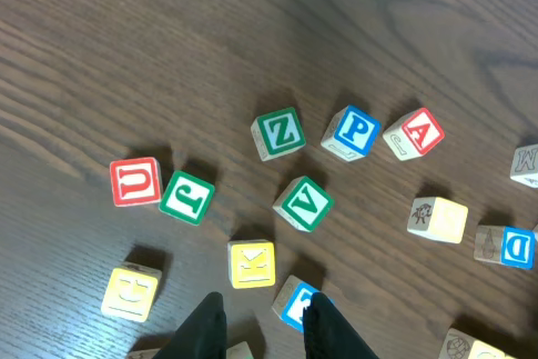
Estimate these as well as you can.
range to the blue-lettered cube @ [354, 128] from gripper tips - 205 mm.
end effector tip to the yellow block @ [251, 253] distance - 158 mm.
